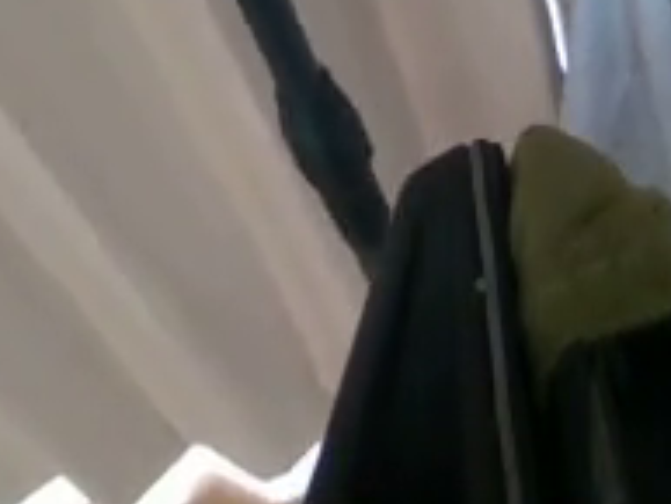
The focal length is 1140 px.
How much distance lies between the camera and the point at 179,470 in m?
1.289

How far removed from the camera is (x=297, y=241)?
38.53 inches

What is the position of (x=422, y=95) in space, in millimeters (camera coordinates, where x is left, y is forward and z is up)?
(-70, 887, 124)

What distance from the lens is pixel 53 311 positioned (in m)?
1.021

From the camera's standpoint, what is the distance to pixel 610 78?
26.90 inches

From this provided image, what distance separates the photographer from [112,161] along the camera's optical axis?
881 mm

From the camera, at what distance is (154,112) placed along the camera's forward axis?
84.4 cm

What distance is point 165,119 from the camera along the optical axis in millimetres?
852

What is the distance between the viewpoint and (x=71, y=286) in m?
0.997

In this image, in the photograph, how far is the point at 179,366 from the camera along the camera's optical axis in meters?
1.112
